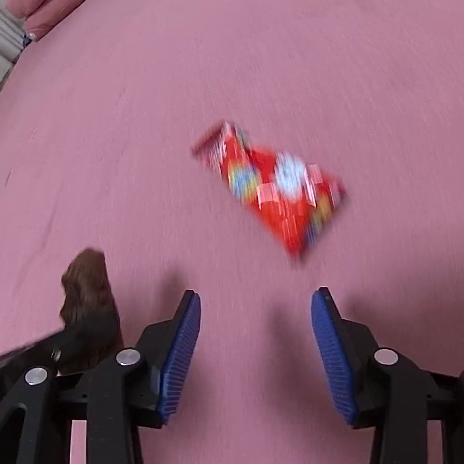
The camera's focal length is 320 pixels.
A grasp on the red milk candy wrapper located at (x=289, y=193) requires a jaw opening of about four centimetres.
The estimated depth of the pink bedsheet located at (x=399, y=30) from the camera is twenty centimetres.
